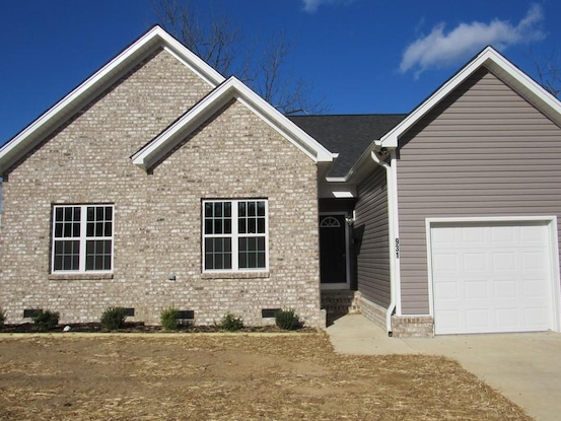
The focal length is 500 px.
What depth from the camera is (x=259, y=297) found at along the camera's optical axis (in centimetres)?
1191

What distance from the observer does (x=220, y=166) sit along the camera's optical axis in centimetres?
1224

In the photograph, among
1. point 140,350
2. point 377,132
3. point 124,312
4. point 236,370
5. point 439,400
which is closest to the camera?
point 439,400

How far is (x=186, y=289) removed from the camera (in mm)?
11978

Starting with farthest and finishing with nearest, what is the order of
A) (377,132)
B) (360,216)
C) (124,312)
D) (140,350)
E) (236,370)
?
(377,132), (360,216), (124,312), (140,350), (236,370)

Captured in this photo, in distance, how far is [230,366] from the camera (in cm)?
826

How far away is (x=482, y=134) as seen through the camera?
10944 mm

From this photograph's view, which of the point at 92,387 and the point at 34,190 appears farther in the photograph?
the point at 34,190

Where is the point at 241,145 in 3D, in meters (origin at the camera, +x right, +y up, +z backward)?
(-0.94, 1.59, -12.27)

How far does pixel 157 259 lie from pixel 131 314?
1.66 meters

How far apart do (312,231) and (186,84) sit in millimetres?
5567

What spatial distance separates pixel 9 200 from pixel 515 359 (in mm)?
12195

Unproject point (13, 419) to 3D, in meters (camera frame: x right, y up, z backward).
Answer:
(-3.00, -2.36, -5.76)

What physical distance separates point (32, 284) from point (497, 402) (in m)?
11.1

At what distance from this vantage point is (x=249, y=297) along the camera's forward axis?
1192 centimetres

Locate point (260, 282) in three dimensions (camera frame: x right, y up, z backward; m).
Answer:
(-0.48, -1.71, -11.94)

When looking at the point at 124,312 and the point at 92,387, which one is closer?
the point at 92,387

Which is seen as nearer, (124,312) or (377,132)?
(124,312)

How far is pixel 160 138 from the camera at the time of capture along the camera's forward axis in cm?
1185

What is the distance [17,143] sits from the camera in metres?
12.9

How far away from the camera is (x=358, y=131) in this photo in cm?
1780

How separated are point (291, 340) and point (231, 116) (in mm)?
5558

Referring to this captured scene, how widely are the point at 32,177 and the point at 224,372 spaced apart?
8329 millimetres
